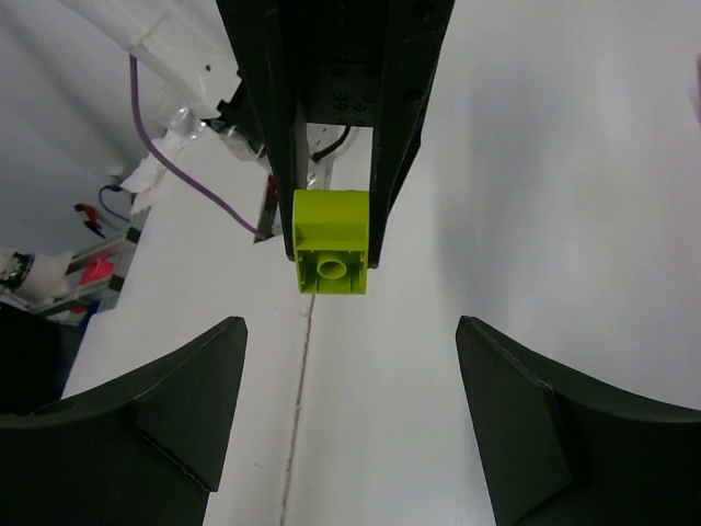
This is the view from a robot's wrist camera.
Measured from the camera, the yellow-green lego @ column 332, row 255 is 0.189 m away.
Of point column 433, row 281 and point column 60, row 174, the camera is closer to point column 433, row 281.
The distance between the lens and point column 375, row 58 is 0.187 m.
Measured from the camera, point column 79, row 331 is 0.898 m away.
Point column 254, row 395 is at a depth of 0.493 m.
